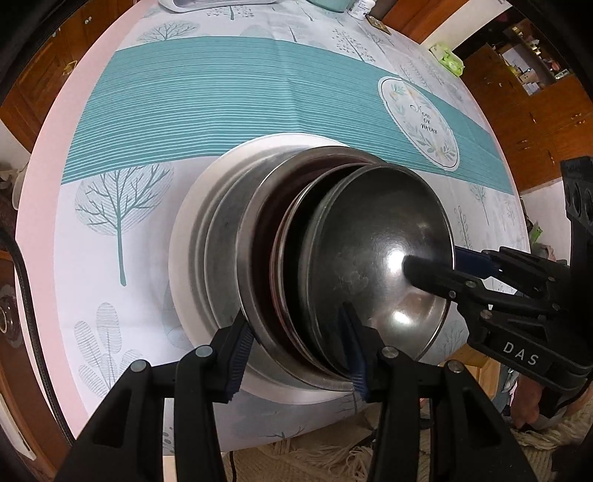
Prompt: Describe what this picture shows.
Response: Black grippers reach toward a stack of shiny metal bowls and plates on a table with a white and teal patterned covering, with wooden cabinets in the background.

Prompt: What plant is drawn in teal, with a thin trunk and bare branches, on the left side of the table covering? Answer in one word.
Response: Tree

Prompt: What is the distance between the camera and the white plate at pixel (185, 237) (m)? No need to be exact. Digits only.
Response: 0.12

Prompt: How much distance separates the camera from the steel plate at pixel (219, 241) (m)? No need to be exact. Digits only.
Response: 0.13

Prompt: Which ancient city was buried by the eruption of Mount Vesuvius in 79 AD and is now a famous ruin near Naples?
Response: Pompeii

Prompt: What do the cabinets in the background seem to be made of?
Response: Brown wood

